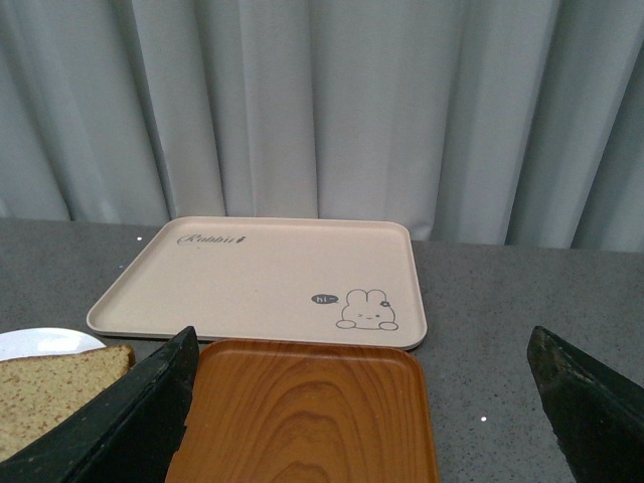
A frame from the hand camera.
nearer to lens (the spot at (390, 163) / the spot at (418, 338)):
the spot at (418, 338)
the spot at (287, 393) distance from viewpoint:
0.36 metres
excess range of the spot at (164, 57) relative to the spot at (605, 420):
0.43 metres
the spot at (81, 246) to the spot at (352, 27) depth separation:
0.12 metres
